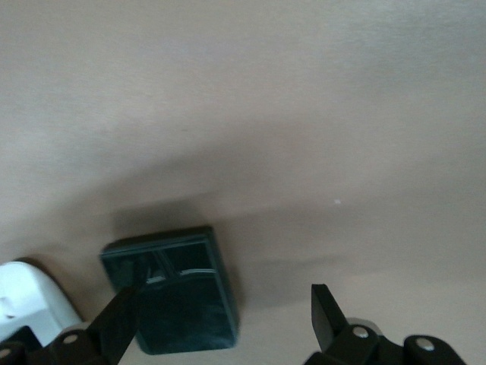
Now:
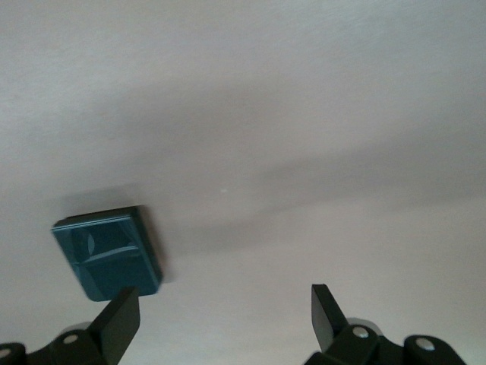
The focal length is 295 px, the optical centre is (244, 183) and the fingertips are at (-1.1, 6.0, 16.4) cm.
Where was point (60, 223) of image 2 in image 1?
[110, 247]
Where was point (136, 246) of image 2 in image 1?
[210, 269]
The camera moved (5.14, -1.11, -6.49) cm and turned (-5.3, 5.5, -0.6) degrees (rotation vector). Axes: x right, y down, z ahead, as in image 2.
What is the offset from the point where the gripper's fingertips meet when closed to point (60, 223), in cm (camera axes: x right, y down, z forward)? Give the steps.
Match in image 1: (110, 247)
Lens distortion: small, but there's too little parallax to triangulate reliably
Depth by eye: about 24.3 cm
Right of the camera: about -15.4 cm
Down from the camera: about 3.3 cm
From the fingertips = (right, down, depth) - fingertips = (-15.4, 3.3, 24.3) - (-1.1, 6.0, 16.4) = (-14.3, -2.7, 7.9) cm
Between the fingers? no
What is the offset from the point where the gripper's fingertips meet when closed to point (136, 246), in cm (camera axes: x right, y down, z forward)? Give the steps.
Match in image 1: (210, 269)
Lens distortion: small
Without the rotation = (210, 269) rotated by (5.3, -5.5, 0.6) degrees = (181, 241)
Parallax in x = 181 - 136 = 45 px
Pixels from centre = 181 - 244 = -63 px
Depth = (focal length * move right - pixels from centre * move ahead) / parallax = (295 * 5.14 - (-63) * (-6.49)) / 45 = (1516.3 - 408.87) / 45 = 1107.43 / 45 = 24.6 cm
Right of the camera: about -9.2 cm
Down from the camera: about 5.3 cm
From the fingertips = (right, down, depth) - fingertips = (-9.2, 5.3, 24.6) - (-1.1, 6.0, 16.4) = (-8.1, -0.7, 8.2) cm
Between the fingers? no
